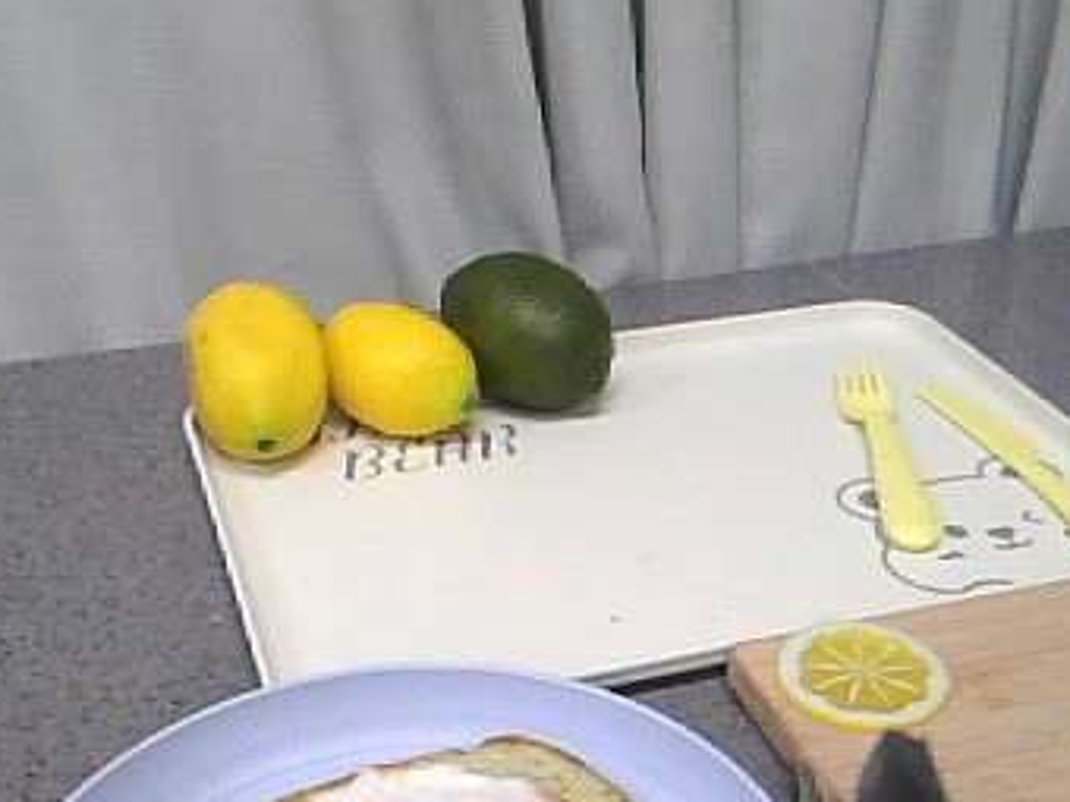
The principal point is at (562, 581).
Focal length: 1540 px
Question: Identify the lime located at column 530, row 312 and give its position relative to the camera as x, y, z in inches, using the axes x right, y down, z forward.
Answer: [-0.6, -4.7, 27.1]

